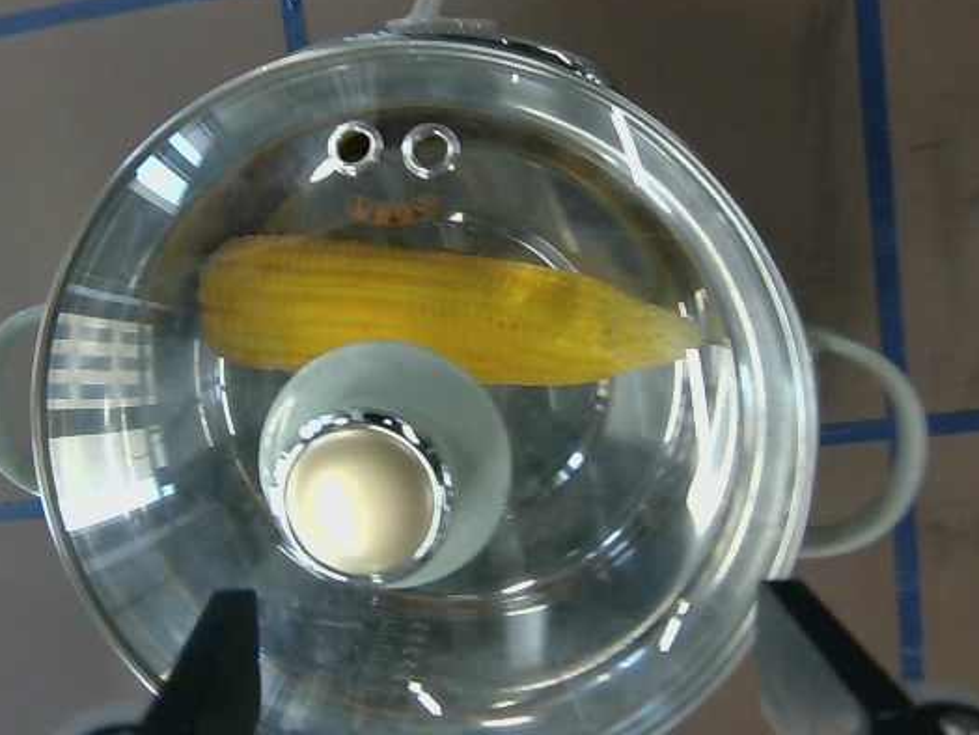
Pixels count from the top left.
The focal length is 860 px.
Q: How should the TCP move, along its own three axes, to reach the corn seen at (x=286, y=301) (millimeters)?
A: Along the gripper's own axes, the corn is offset from the fingertips by 67 mm left, 39 mm up and 155 mm forward.
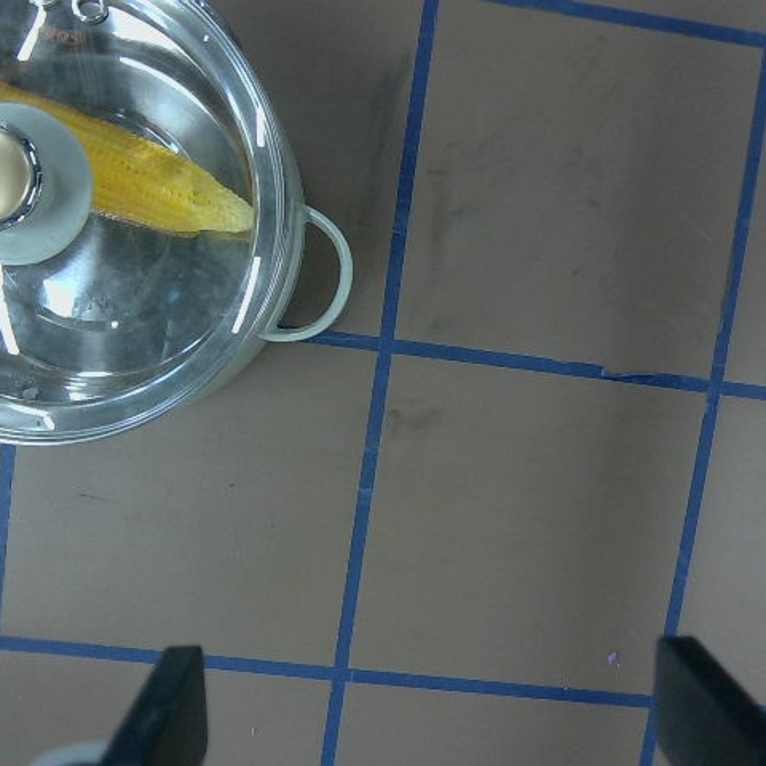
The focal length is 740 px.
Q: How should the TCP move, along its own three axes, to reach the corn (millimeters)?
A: Along the gripper's own axes, the corn is offset from the fingertips by 131 mm left, 142 mm up and 249 mm forward.
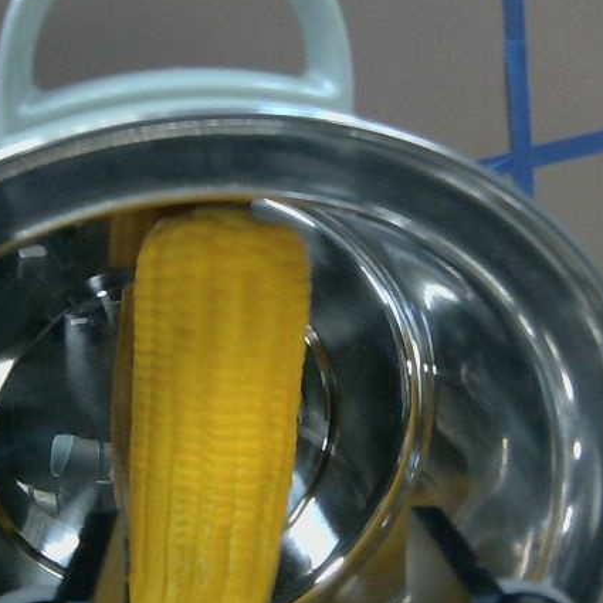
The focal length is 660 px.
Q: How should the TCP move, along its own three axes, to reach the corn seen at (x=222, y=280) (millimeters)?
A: Along the gripper's own axes, the corn seen at (x=222, y=280) is offset from the fingertips by 10 mm left, 63 mm up and 4 mm forward.
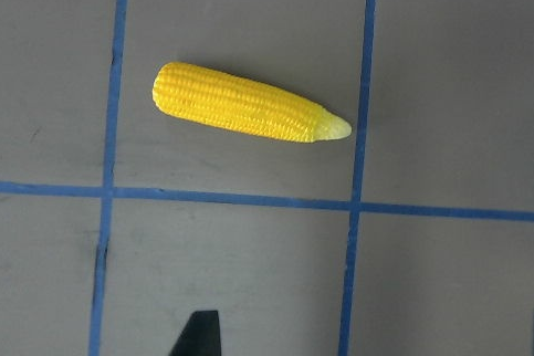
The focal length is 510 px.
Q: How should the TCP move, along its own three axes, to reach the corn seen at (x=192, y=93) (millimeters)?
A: Along the gripper's own axes, the corn is offset from the fingertips by 137 mm left, 64 mm up and 304 mm forward.
